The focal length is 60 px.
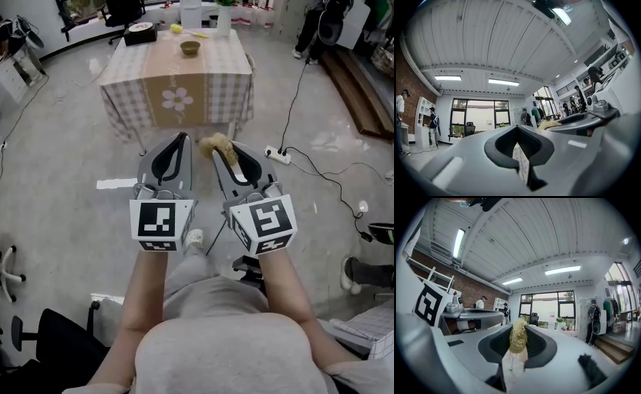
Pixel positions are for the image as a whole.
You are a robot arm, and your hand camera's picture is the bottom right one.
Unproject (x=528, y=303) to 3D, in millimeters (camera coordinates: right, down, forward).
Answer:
(641, 547, 4066)

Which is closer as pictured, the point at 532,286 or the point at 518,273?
the point at 518,273

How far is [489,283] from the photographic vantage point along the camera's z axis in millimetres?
3250

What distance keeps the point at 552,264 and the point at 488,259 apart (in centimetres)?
246.5

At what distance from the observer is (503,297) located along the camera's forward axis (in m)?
4.457

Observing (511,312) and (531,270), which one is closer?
(531,270)

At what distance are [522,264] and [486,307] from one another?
3141mm

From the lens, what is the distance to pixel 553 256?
1511 mm

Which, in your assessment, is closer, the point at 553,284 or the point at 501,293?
the point at 553,284

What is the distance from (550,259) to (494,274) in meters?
2.748

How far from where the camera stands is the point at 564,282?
2.745 metres

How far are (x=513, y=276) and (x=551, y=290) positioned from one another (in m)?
2.345

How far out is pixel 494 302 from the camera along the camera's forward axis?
3733 mm

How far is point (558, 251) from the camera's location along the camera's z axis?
50.28 inches

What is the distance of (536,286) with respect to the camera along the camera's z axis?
3.656 metres

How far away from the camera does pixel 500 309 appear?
385.0 centimetres

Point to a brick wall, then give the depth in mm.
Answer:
[472,291], 2653 mm

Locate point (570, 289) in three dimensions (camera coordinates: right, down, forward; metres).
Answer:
(2.972, -0.364, 2.721)
